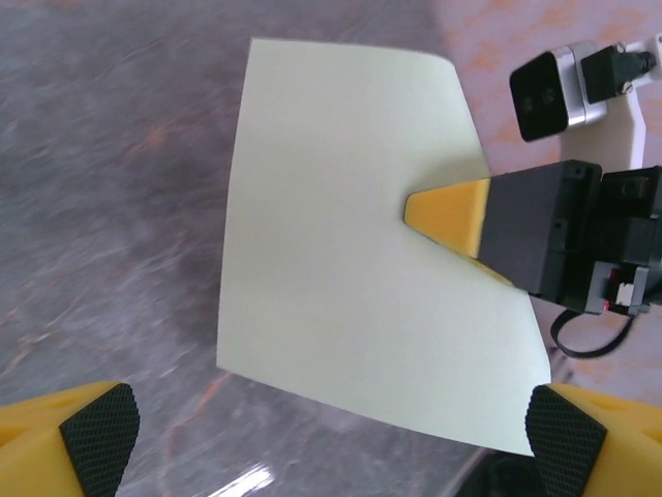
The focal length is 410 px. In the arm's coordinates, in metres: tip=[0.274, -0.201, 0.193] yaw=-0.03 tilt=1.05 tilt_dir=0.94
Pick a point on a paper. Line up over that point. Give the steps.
Paper: pixel (348, 313)
Going straight down, the gripper lands at: (97, 397)
Offset right in the picture ≈ 0.081 m
Offset up in the picture ≈ 0.040 m
Picture right, in the arm's axes = (cos(yaw), sin(yaw)) = (cos(-0.03), sin(-0.03)) = (1.000, -0.030)
Picture up, in the arm's axes = (-sin(yaw), cos(yaw)) = (0.030, 1.000)
Move = offset right × picture right + offset up × picture up = 0.081 × (1.000, -0.030) + 0.040 × (0.030, 1.000) = (0.082, 0.038) m
Goal = tip + move = (0.274, -0.201) + (0.082, 0.038) = (0.356, -0.163) m
Length of the move = √(0.082² + 0.038²) = 0.090 m
Lined up before the move (within 0.02 m)? 0.090 ≥ 0.02, so no
